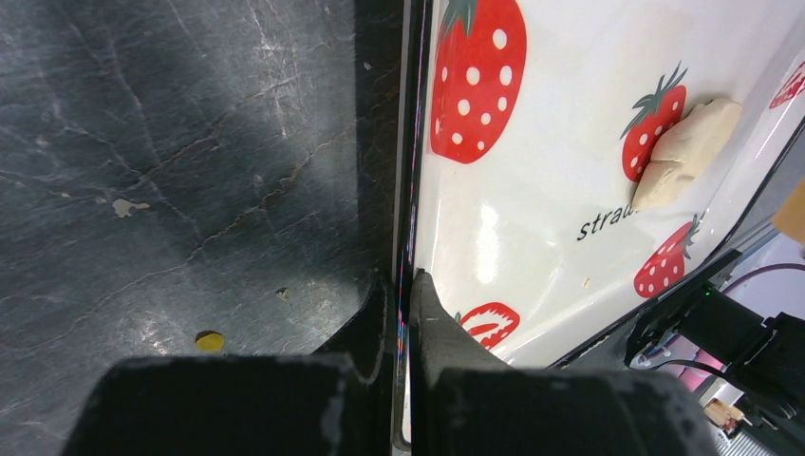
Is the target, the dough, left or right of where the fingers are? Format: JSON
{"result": "right"}
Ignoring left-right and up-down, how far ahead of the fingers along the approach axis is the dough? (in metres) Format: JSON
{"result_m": 0.083}
